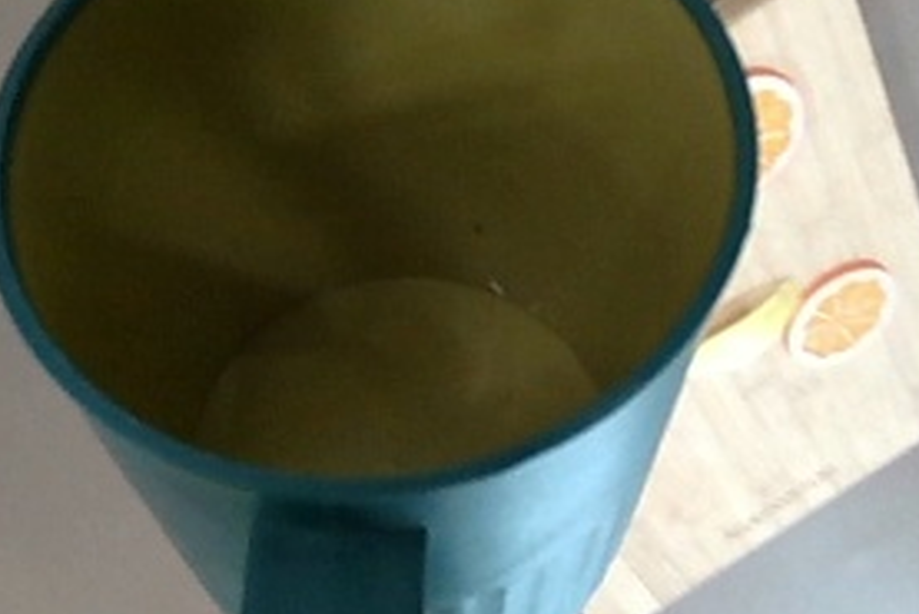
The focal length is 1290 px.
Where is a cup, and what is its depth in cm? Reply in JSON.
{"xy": [363, 230], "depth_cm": 19.4}
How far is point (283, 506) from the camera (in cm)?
12.0
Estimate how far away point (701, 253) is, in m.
0.143
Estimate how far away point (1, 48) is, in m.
0.393
